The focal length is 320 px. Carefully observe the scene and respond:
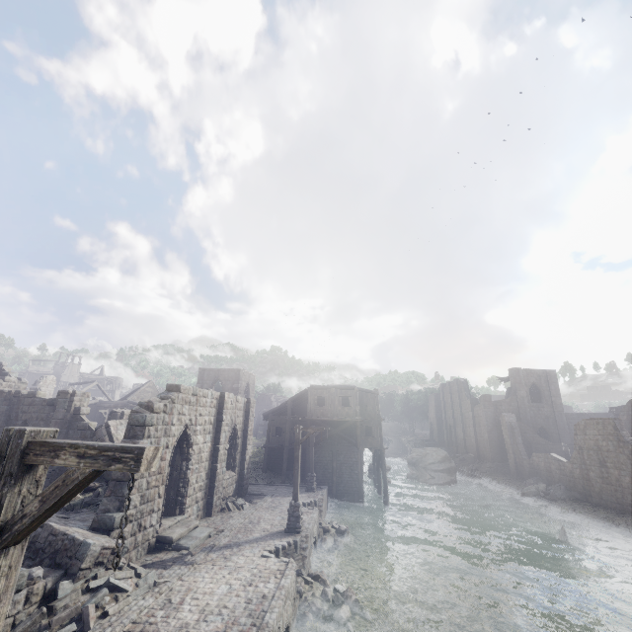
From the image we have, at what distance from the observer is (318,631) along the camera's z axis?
10625 mm

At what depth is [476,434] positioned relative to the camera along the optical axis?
4853cm

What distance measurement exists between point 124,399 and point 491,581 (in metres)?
45.9

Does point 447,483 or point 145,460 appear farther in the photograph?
point 447,483

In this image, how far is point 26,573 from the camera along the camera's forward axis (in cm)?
775

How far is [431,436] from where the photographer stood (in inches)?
2832

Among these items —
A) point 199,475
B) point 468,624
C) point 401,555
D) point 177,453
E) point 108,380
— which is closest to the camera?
point 468,624

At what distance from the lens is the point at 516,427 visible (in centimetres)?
3891

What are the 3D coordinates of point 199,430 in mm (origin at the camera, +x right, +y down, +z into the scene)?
(-6150, 6046, 16750)

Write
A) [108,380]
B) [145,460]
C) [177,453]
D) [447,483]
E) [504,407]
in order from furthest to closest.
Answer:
[108,380]
[504,407]
[447,483]
[177,453]
[145,460]

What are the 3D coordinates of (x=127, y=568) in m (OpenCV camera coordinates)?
(-6.18, 8.28, 10.38)

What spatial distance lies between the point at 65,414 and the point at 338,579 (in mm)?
18691

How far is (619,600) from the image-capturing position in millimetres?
14117

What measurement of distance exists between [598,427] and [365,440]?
1967 centimetres

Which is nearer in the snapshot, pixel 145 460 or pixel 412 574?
pixel 145 460

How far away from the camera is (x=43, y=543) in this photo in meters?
9.45

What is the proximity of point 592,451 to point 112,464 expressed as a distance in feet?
122

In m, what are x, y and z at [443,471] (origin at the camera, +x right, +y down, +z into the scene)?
(17.41, 21.18, 43.03)

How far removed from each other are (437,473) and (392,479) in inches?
267

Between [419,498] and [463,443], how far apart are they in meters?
25.0

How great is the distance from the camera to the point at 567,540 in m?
21.2

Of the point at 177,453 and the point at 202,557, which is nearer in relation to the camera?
the point at 202,557

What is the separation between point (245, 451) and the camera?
2283cm
